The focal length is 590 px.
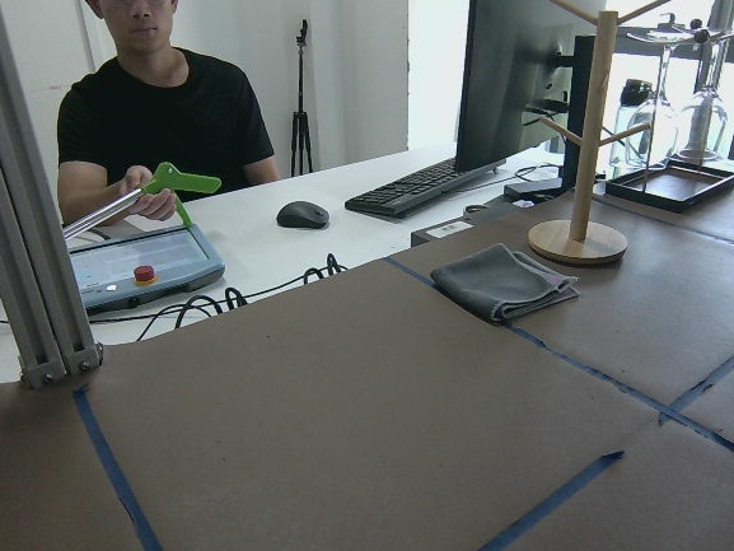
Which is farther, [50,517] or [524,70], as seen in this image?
[524,70]

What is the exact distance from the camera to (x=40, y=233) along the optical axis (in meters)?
0.51

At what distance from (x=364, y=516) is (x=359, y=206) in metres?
0.88

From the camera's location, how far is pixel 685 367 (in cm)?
55.8

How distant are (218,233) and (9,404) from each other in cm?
64.3

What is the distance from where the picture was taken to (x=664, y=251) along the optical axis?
792 mm

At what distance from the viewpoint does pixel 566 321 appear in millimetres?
638

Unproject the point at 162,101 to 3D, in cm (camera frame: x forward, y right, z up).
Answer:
(135.7, -46.7, 39.7)

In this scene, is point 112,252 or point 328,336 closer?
point 328,336

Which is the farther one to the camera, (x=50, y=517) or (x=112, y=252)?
(x=112, y=252)

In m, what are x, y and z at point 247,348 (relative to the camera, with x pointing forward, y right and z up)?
(0.606, -0.123, -0.075)

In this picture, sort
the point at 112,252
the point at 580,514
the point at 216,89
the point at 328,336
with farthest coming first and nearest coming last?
the point at 216,89 > the point at 112,252 > the point at 328,336 > the point at 580,514

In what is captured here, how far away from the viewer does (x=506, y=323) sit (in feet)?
2.09

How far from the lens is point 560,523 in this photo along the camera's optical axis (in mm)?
401

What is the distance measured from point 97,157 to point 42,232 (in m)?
0.90

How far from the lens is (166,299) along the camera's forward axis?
90.3 centimetres

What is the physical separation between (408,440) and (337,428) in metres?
0.06

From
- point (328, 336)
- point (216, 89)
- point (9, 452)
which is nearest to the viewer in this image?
point (9, 452)

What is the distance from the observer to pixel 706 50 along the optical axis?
1.04 metres

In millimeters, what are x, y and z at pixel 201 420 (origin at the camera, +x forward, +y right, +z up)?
(507, -142, -125)

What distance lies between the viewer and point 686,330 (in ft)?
2.02

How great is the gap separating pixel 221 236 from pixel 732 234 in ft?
2.79

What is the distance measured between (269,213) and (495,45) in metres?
0.55
